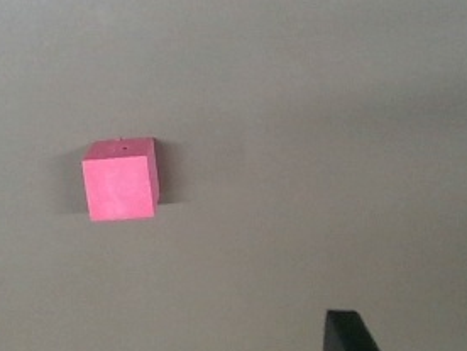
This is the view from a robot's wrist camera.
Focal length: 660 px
In terms of width, is the red block at [120, 167] smaller than 0.09 m?
Answer: Yep.
Considering only horizontal position, should the red block at [120, 167] be moved right or left to be centred in the frame?
Answer: right
